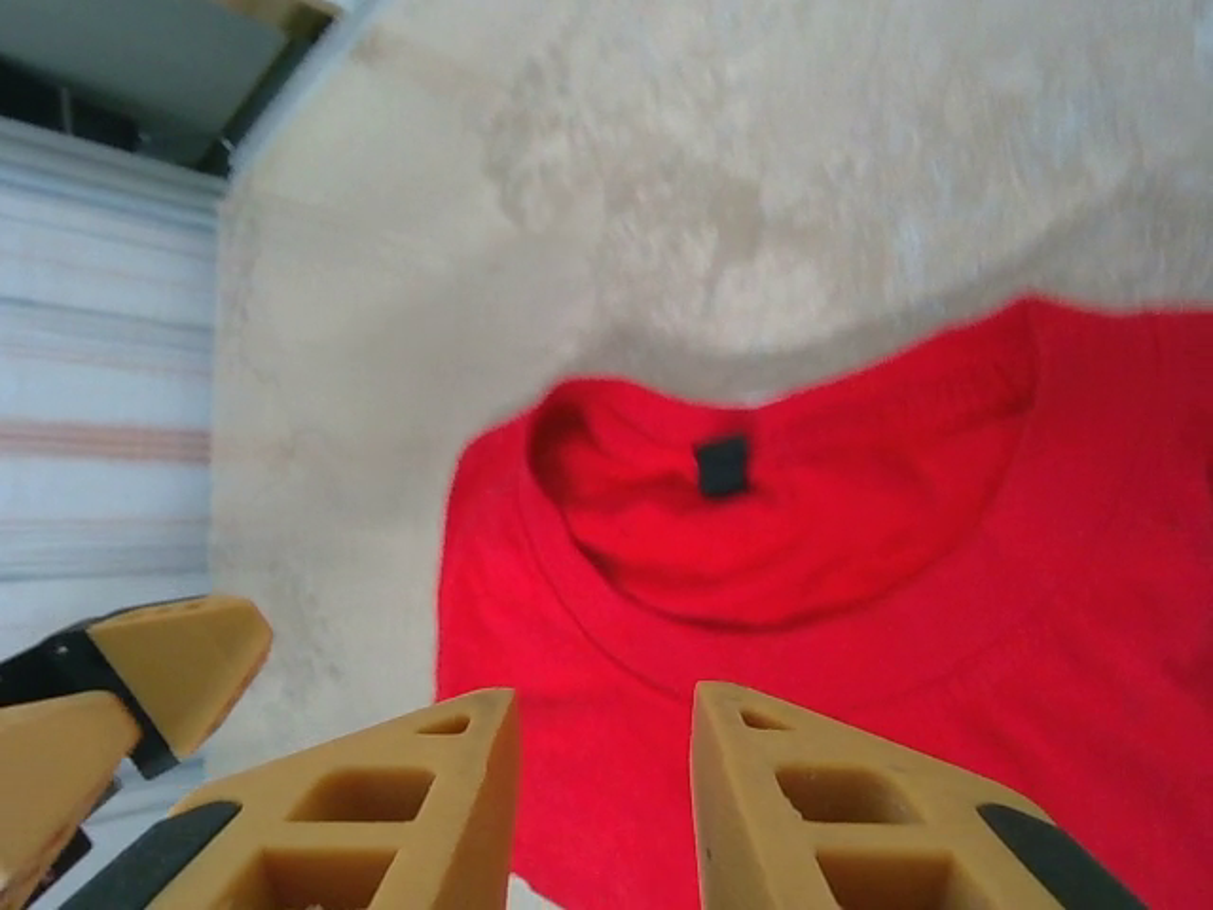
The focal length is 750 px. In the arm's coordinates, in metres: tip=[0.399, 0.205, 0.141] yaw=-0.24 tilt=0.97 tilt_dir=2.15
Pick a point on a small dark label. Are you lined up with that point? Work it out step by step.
Small dark label: pixel (723, 465)
Spot straight below the gripper: (944, 649)
Gap right in the picture ≈ -0.056 m
Gap up in the picture ≈ 0.044 m
Picture right, in the arm's axes = (cos(yaw), sin(yaw)) = (cos(-0.24), sin(-0.24)) = (0.971, -0.238)
Picture up, in the arm's axes = (-sin(yaw), cos(yaw)) = (0.238, 0.971)
Move = gap right × picture right + gap up × picture up = -0.056 × (0.971, -0.238) + 0.044 × (0.238, 0.971) = (-0.044, 0.056) m
Goal = tip + move = (0.399, 0.205) + (-0.044, 0.056) = (0.355, 0.261) m
Length of the move = √((-0.044)² + 0.056²) = 0.071 m
Lined up (within 0.02 m)? 0.071 ≥ 0.02, so no
